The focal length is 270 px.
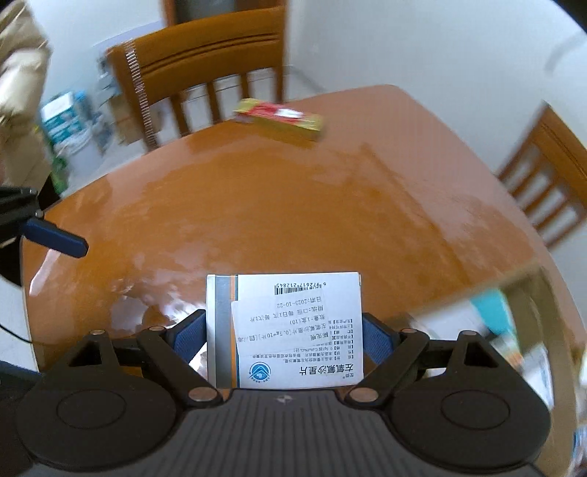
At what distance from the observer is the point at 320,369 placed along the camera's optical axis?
4.32 inches

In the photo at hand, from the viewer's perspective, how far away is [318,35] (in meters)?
1.269

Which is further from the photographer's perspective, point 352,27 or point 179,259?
point 352,27

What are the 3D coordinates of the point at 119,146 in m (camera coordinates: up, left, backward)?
(0.649, 0.998, -1.366)

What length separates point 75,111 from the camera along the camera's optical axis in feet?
3.277

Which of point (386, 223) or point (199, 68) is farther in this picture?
point (199, 68)

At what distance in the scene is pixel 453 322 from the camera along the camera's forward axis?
18.4 cm

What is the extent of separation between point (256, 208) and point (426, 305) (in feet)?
0.761

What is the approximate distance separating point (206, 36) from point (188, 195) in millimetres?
358

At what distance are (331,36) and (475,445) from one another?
1.748m

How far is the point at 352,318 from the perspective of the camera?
0.383 ft

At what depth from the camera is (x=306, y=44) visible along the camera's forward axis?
1409mm

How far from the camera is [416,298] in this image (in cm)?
28.7

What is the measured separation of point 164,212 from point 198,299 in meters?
0.124

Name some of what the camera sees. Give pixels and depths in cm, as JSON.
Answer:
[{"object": "white medicine box", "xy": [284, 330], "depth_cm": 11.3}]

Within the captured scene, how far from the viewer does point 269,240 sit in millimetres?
309

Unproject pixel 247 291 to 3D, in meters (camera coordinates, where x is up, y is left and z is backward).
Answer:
(-0.017, 0.016, -0.120)

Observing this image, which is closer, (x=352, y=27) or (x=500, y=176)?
(x=500, y=176)
